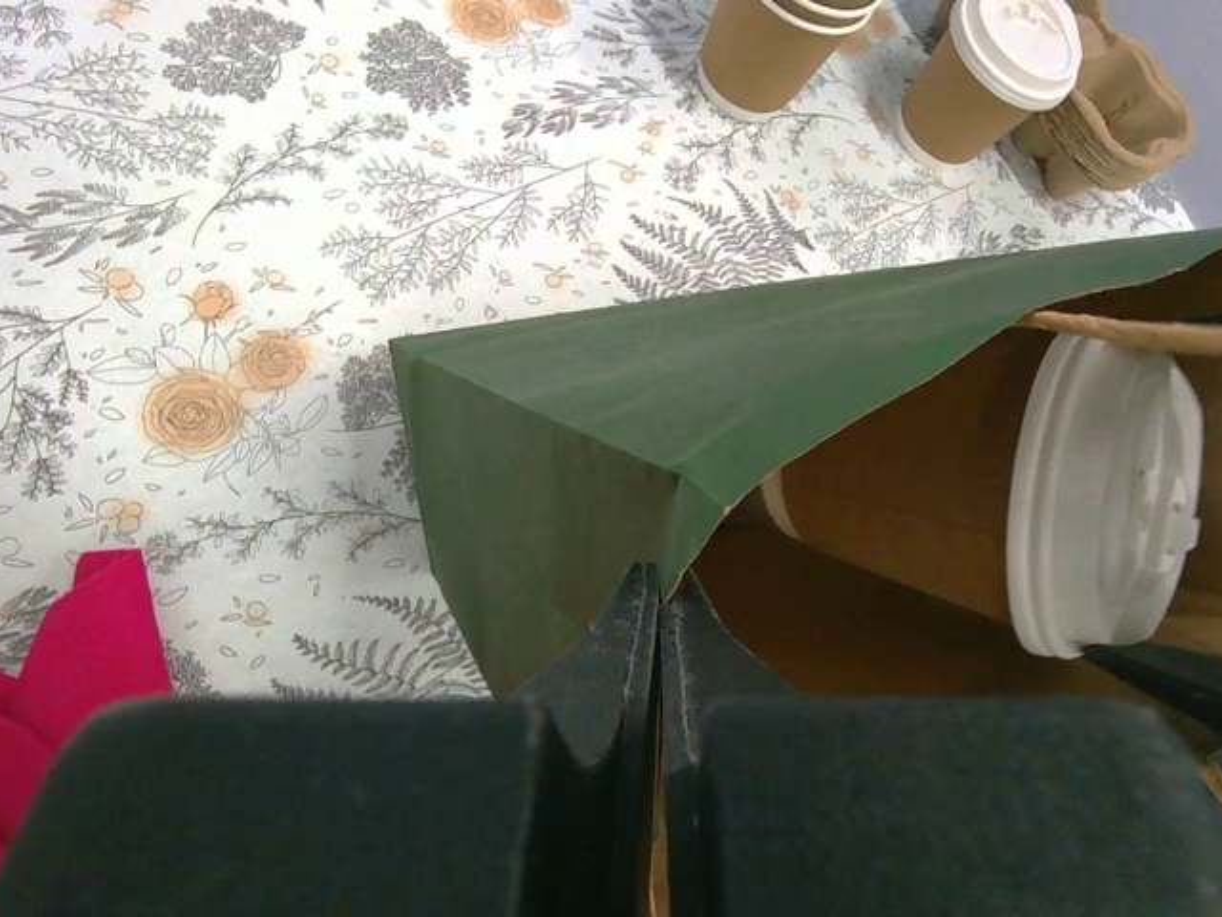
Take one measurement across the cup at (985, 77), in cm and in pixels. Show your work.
Actual span ≈ 7.8 cm
Edges: (935, 51), (1047, 110)
Span in the image = √((1047 − 935)² + (110 − 51)²) = 127 px
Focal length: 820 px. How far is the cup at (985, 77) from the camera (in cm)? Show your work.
Distance from the camera = focal length × actual span / span in the image = 820 × 7.8 / 127 = 50.4 cm
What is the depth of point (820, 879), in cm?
3.0
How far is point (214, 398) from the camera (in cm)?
36.4
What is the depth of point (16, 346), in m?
0.34
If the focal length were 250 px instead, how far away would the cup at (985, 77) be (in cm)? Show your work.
Distance from the camera = focal length × actual span / span in the image = 250 × 7.8 / 127 = 15.4 cm
